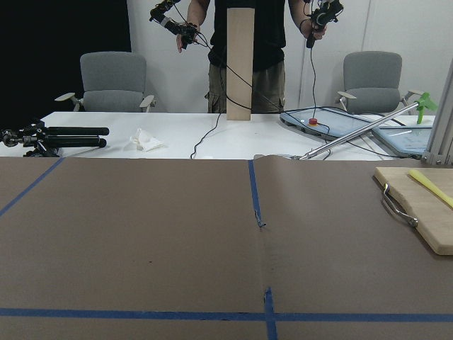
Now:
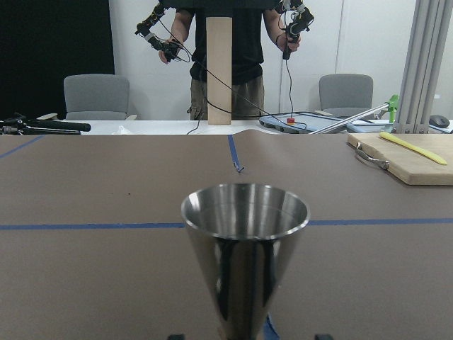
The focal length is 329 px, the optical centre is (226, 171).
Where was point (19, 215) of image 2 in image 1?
[45, 294]
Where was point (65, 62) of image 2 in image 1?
[81, 39]
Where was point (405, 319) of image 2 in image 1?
out of view
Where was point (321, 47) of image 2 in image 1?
[348, 21]
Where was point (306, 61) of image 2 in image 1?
[331, 37]
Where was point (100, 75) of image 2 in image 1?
[116, 53]
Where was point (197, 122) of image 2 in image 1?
[216, 118]
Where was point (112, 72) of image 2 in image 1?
[129, 48]
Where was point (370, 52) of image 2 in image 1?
[401, 27]
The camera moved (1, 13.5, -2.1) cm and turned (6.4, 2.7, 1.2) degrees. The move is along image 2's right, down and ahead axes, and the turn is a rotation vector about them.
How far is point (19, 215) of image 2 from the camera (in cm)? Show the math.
Same point in image 1: (45, 294)
Lens distortion: small
Without the rotation = (45, 294) rotated by (-6.4, -2.7, -1.2) degrees = (17, 347)
Shift in y = 347 - 215 = 132 px
Pixels from centre = 347 - 171 = 176 px
Depth = (focal length * move down - pixels from centre * move ahead) / shift = (329 * 13.5 - 176 * (-2.1)) / 132 = (4441.5 - (-369.6)) / 132 = 4811.1 / 132 = 36.4 cm
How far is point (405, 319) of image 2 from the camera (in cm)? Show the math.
Same point in image 1: out of view, so can't triangulate
Depth: about 22.7 cm
